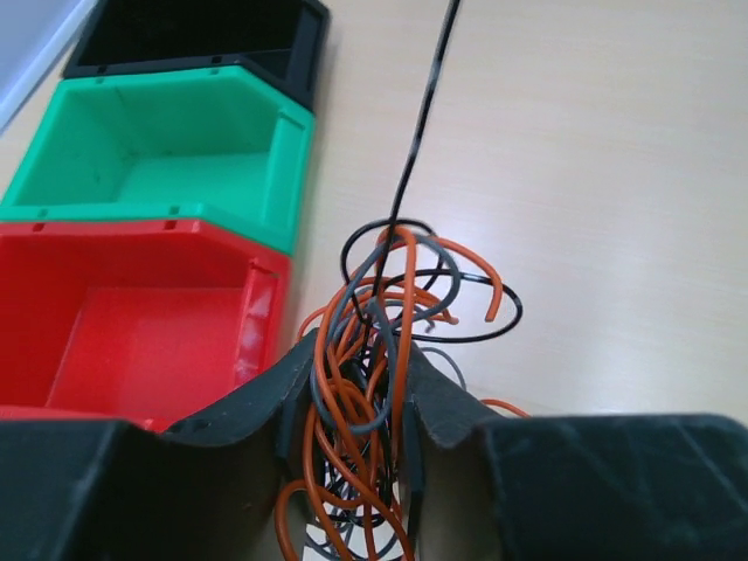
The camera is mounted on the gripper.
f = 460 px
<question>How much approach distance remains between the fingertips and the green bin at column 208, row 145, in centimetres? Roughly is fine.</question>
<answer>24 cm</answer>
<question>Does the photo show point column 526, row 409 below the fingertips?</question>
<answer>Yes</answer>
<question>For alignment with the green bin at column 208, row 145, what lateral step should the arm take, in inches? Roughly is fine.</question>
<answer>5 in to the left</answer>
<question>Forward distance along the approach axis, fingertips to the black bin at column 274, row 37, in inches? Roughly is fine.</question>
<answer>14 in</answer>
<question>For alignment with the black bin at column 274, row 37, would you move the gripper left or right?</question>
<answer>Left</answer>
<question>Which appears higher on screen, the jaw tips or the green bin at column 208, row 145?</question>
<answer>The green bin at column 208, row 145</answer>
